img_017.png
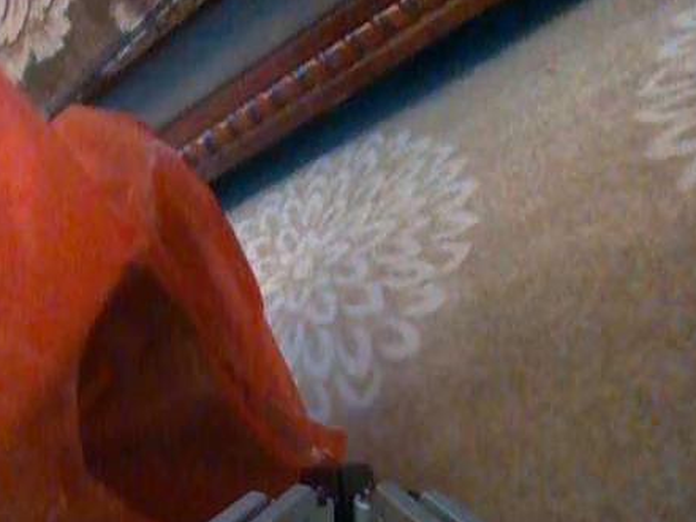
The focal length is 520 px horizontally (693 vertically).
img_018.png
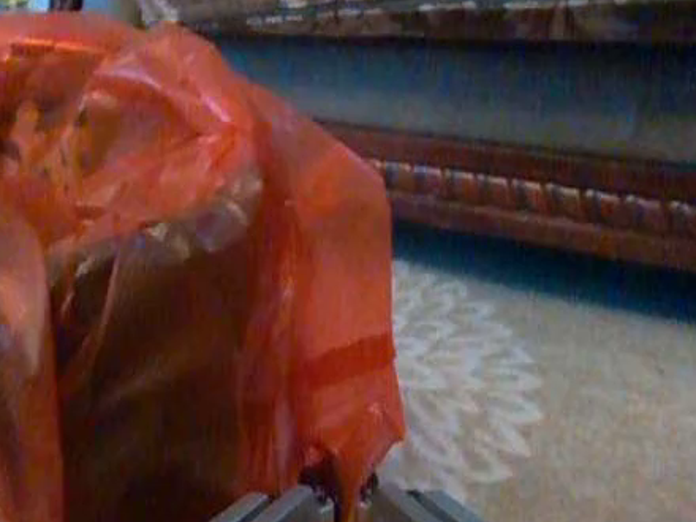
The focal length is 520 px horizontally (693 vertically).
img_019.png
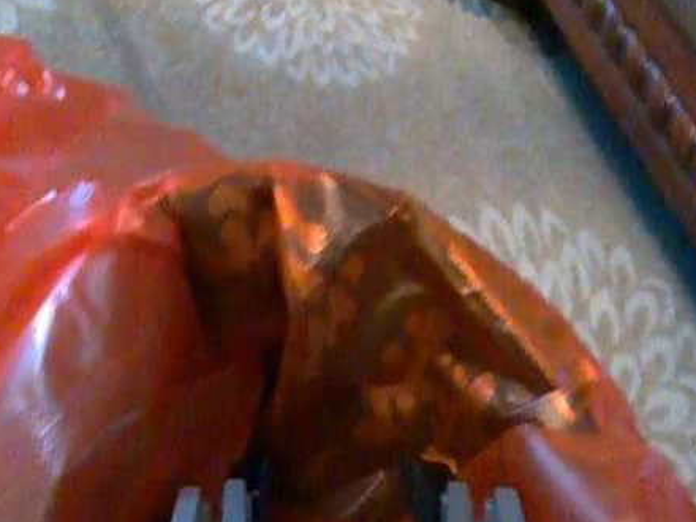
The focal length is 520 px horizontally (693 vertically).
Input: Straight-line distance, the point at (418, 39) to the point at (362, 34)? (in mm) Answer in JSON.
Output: {"result_mm": 81}
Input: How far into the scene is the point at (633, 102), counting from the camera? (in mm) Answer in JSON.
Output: {"result_mm": 607}
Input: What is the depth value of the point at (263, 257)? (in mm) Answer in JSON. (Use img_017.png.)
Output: {"result_mm": 730}
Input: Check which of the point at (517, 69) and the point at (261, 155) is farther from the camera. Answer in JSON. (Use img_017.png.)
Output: {"result": "point at (261, 155)"}
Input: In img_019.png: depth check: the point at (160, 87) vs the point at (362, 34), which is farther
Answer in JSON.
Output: {"result": "point at (362, 34)"}
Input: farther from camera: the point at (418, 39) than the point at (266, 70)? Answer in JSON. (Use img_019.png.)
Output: {"result": true}
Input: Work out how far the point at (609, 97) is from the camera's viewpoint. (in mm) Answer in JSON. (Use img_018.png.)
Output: {"result_mm": 584}
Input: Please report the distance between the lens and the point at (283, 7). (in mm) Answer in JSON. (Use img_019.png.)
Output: {"result_mm": 652}
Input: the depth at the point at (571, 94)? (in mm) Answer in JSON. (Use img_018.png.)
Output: {"result_mm": 597}
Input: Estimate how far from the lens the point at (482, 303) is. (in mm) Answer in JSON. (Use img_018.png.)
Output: {"result_mm": 689}
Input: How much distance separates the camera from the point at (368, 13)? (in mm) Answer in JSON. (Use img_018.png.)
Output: {"result_mm": 576}
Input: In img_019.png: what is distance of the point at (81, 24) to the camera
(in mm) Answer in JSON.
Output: {"result_mm": 523}
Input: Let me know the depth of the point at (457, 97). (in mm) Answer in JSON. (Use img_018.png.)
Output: {"result_mm": 645}
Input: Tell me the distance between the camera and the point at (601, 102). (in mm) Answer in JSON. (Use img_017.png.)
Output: {"result_mm": 576}
